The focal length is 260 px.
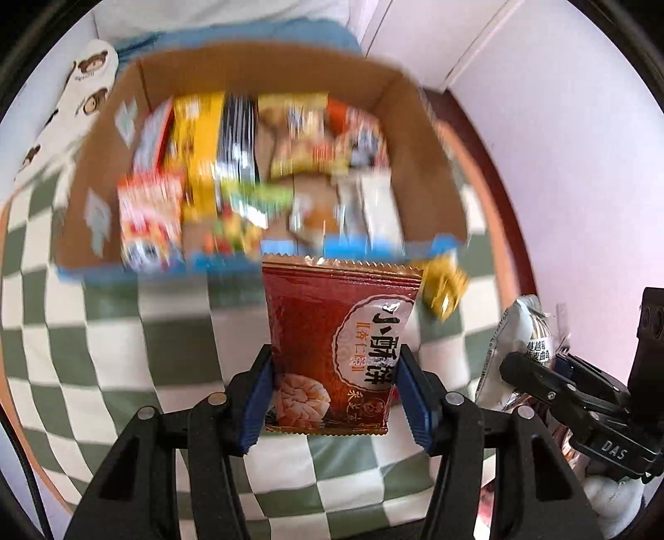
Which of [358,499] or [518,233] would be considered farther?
[518,233]

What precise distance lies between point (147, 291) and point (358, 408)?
0.982ft

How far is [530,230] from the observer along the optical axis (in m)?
1.346

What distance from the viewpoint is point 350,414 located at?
0.348 feet

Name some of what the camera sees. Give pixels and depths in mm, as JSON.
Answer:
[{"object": "green-and-white checked cloth", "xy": [124, 353], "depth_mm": 239}, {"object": "red biscuit packet", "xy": [336, 344], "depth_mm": 98}]

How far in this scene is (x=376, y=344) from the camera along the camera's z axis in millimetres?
99

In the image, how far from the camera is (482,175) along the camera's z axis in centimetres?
159.9

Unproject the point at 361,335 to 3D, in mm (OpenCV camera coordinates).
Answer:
(11, 20, 97)

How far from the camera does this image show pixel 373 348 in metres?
0.099

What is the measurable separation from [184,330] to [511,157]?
202.2 centimetres

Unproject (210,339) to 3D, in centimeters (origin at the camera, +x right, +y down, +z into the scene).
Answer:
(-15.3, 6.9, 28.6)

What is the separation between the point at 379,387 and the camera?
105mm

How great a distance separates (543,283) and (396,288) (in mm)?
1884

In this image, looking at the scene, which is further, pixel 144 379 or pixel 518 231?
pixel 518 231

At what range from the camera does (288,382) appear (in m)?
0.102

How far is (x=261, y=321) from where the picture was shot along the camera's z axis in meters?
0.309

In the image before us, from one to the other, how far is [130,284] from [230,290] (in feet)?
0.477

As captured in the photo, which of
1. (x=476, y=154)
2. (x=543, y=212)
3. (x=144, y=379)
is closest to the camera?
(x=144, y=379)
